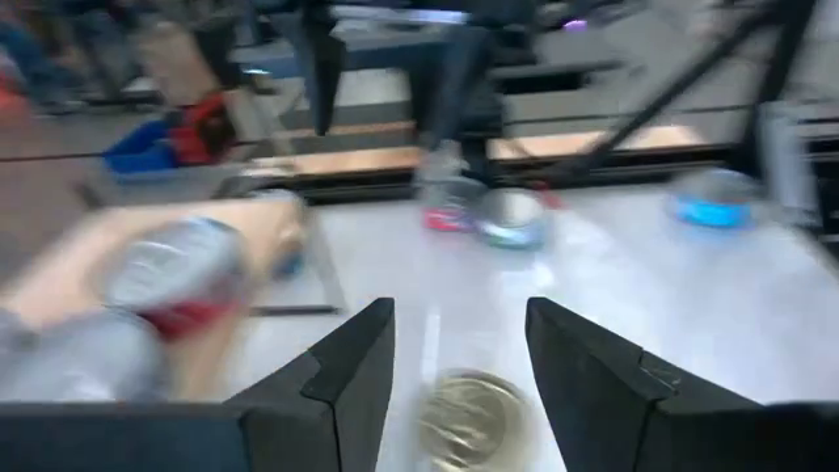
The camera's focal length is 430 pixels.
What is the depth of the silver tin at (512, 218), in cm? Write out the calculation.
Real span ~ 8.7 cm
Endpoints: (475, 218), (547, 218)
Apparent span = 547 - 475 = 72 px
Distance = focal length * real span / apparent span = 430 * 8.7 / 72 = 52.0 cm
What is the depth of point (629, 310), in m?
0.429
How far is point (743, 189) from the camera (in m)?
0.514
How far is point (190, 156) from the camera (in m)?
2.750
